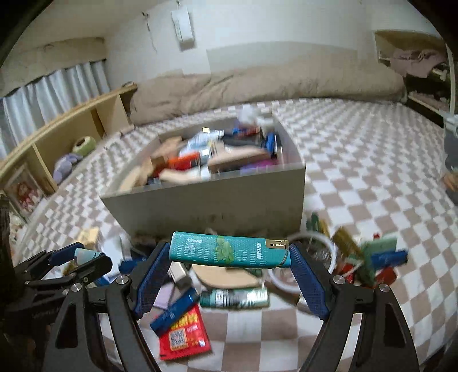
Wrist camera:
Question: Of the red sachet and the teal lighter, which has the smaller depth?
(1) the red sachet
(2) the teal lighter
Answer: 2

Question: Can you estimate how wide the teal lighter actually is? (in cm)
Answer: 2.1 centimeters.

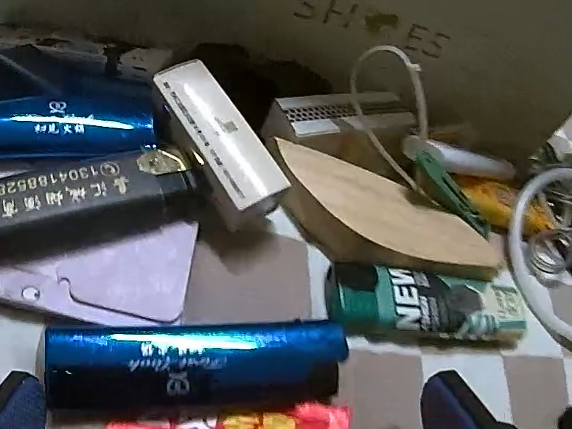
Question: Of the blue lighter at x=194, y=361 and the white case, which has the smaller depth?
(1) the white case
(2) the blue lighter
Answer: 2

